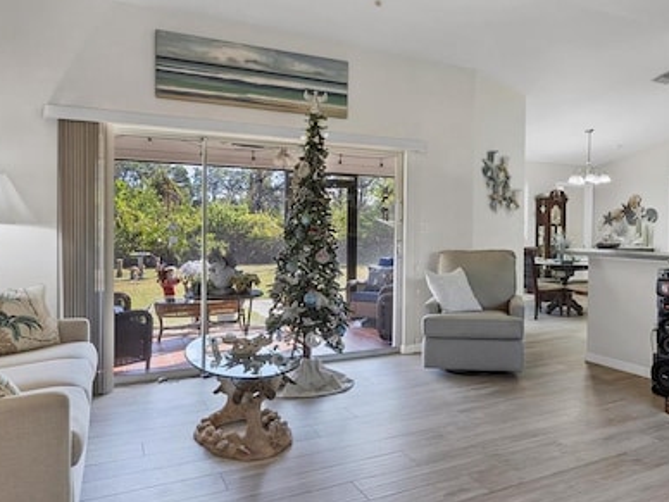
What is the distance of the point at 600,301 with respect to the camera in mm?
4623

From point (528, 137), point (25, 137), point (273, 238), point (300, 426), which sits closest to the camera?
point (300, 426)

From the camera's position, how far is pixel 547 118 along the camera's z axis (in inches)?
274

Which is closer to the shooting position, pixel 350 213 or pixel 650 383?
pixel 650 383

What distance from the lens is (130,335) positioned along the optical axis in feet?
15.3

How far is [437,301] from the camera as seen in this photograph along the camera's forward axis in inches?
190

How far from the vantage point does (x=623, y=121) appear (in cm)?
737

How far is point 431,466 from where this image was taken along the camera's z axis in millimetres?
2799

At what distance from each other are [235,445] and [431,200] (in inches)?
125

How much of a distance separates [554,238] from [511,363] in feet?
17.8

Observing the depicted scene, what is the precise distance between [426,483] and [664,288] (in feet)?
8.07

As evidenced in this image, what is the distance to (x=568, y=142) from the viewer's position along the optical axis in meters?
8.23

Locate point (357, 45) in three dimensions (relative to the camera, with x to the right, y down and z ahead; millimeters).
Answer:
(229, -1872, 4943)

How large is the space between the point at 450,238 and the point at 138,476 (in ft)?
11.8

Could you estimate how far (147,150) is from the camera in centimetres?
461

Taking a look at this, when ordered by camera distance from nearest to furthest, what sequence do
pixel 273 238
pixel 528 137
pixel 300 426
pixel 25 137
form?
pixel 300 426 → pixel 25 137 → pixel 273 238 → pixel 528 137

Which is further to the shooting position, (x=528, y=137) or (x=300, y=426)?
(x=528, y=137)

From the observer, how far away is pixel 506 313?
4744mm

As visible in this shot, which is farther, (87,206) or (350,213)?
(350,213)

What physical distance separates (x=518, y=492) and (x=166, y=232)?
3.38 metres

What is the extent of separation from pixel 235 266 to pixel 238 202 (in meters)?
0.55

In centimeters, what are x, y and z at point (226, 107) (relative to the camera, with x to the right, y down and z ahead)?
(-85, -117, 460)

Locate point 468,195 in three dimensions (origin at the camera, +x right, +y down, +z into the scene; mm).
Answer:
(1409, -579, 5540)
